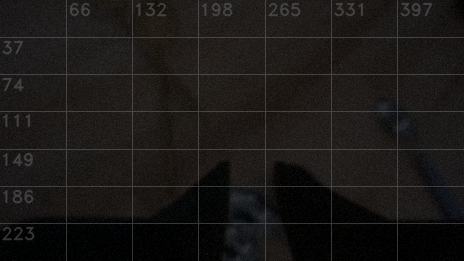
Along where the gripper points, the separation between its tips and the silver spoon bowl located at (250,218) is 5.8 cm.
